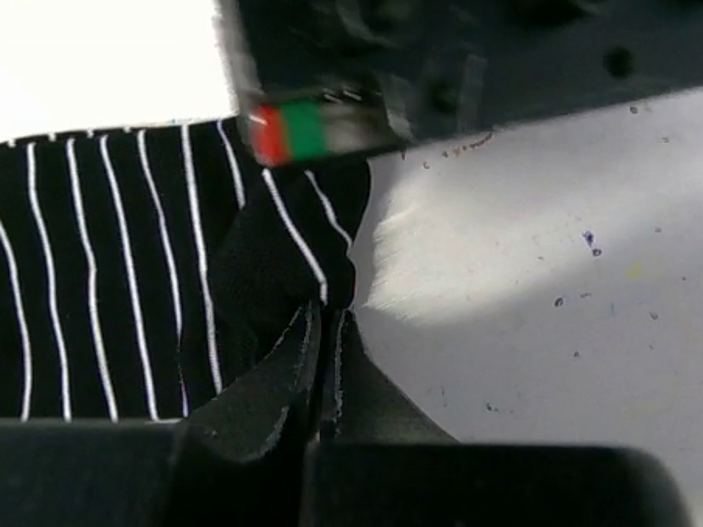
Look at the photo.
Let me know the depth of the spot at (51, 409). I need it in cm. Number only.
16.4
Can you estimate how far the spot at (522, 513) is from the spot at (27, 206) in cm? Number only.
16.8
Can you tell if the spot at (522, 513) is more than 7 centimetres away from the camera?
no
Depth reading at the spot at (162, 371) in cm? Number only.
16.0
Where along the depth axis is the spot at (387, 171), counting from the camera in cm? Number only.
15.4
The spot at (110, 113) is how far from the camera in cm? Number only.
16.5
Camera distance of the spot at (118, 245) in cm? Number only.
16.1
